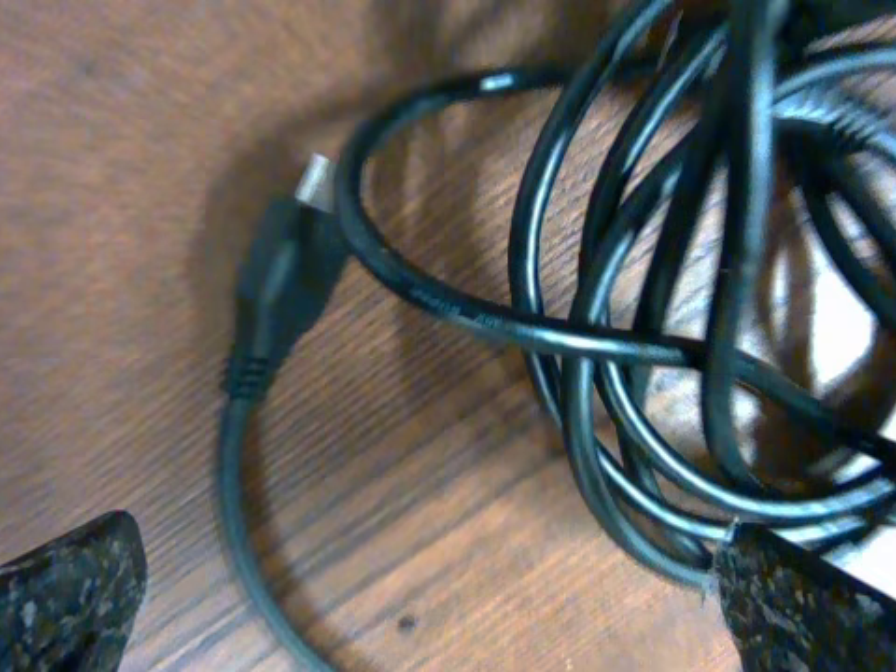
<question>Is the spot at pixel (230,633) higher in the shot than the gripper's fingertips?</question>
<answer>no</answer>
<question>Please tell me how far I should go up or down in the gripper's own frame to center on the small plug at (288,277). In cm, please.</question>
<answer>up: 2.8</answer>
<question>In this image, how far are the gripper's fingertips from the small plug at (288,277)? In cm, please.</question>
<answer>6.3</answer>
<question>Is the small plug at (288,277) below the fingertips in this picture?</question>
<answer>no</answer>
